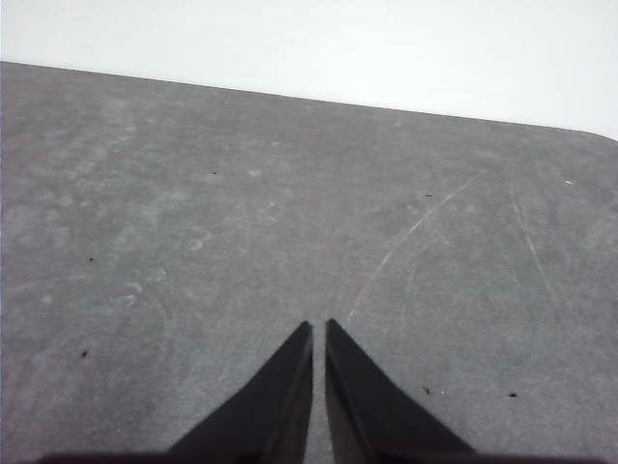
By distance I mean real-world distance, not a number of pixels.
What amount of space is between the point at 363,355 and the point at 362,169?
16.21 inches

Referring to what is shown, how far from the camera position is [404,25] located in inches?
23.98

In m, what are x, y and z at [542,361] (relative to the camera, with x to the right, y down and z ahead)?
(0.147, 0.085, 0.286)

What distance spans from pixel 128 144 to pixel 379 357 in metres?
0.360

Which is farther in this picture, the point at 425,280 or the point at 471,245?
the point at 471,245

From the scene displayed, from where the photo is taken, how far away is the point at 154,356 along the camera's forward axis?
9.91 inches

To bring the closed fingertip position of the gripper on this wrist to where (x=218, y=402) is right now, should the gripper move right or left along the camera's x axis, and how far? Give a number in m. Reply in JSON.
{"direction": "left", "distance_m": 0.053}

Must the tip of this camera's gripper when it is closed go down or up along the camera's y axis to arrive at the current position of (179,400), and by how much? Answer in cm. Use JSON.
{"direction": "down", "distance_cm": 6.0}

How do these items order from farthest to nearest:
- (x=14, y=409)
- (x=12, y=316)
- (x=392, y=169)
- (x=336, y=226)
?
(x=392, y=169), (x=336, y=226), (x=12, y=316), (x=14, y=409)

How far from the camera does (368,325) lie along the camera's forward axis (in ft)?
0.962

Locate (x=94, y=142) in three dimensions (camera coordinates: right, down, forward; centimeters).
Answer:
(-23.7, -9.4, 46.6)

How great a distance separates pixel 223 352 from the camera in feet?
0.856

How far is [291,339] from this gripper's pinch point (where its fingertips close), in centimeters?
1.7

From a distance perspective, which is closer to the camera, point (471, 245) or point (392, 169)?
point (471, 245)

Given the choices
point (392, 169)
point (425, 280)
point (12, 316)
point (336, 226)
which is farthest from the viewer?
point (392, 169)

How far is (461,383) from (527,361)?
5.5 centimetres

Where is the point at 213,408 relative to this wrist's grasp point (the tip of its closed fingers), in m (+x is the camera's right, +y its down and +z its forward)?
(-0.055, 0.064, 0.106)

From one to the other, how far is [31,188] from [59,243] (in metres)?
0.092

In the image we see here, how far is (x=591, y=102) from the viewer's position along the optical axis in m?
0.655

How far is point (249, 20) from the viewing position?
0.612m

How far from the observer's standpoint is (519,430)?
0.791 ft

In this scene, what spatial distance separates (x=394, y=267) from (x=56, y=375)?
23.8cm

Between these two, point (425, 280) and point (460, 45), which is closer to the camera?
point (425, 280)

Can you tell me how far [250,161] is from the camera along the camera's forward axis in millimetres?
479

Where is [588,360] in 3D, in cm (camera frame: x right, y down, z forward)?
(18.1, 8.6, 29.2)

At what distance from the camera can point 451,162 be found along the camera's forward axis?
1.793 feet

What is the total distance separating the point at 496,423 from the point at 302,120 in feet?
1.526
